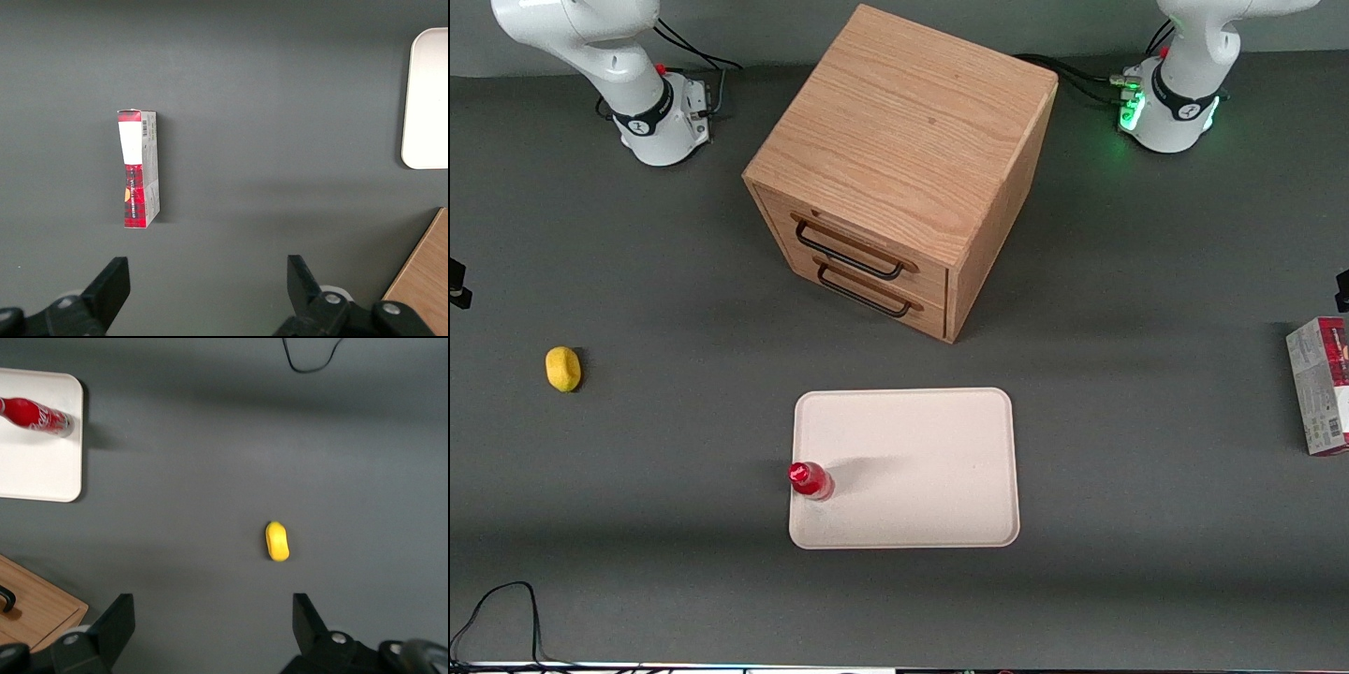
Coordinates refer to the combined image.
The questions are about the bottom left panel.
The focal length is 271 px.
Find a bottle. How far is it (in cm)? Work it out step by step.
Pixel: (35, 415)
Opposite edges: (29, 429), (38, 403)
Size in pixels = sqrt((38 - 29)^2 + (429 - 403)^2) = 28 px
Actual size: about 4.7 cm
Distance = focal length * actual size / size in pixels = 271 * 4.7 / 28 = 45.5 cm
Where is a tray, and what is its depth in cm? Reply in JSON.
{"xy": [42, 471], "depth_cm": 58.5}
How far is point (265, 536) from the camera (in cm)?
61.6
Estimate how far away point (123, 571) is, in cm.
61.6
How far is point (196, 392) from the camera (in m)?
0.576
